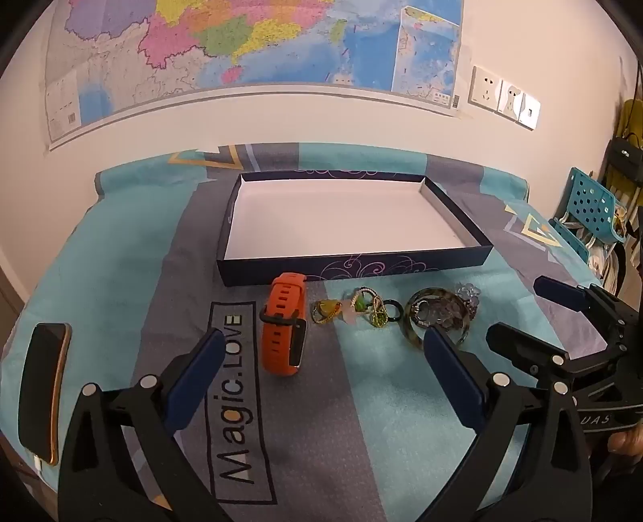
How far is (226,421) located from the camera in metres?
0.125

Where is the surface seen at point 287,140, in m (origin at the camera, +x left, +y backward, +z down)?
(0.065, -0.399, -0.209)

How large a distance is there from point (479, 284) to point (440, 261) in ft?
0.196

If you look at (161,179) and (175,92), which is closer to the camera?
(175,92)

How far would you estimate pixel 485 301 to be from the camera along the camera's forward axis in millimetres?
219

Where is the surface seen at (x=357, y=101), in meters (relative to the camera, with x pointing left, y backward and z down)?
(-0.060, -0.367, -0.275)

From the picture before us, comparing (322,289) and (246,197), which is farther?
(246,197)

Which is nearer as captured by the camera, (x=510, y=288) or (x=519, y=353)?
(x=519, y=353)

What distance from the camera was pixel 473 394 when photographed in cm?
6.1

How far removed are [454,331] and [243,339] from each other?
0.177 m

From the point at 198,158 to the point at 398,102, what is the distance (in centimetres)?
37.2

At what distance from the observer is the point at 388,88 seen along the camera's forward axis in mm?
353

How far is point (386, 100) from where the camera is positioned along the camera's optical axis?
36.9 cm

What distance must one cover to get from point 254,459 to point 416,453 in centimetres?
10.4

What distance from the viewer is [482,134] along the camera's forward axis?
419 millimetres

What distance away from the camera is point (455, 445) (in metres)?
0.118

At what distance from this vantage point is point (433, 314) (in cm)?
19.8
